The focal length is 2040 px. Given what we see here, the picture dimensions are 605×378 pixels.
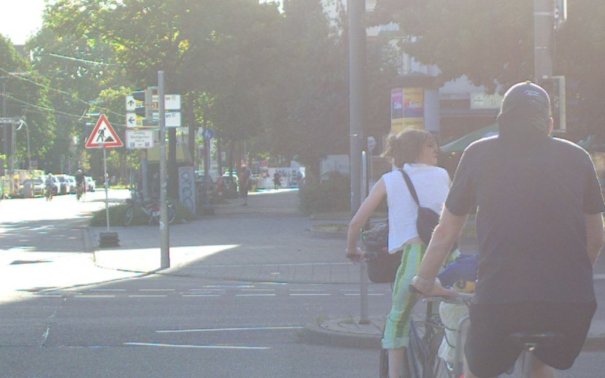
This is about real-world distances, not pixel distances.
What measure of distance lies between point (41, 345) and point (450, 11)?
855 inches

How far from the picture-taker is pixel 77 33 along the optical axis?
232 feet

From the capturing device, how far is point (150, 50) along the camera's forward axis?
72.6 metres

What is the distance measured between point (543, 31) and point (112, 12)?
115 ft

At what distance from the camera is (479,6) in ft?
124

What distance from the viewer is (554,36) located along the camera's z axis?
122 ft

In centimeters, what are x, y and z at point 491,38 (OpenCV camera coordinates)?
(347, -274, 3735)

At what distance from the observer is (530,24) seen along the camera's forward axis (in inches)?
1456

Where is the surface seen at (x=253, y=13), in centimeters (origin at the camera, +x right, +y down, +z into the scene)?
(-168, -600, 7015)

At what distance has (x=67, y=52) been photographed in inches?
2859

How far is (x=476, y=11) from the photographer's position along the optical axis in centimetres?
3768

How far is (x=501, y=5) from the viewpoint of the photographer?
3784 centimetres

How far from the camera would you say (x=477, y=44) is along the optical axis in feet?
123

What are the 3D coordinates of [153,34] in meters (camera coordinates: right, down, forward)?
(-4.98, -5.16, 68.57)
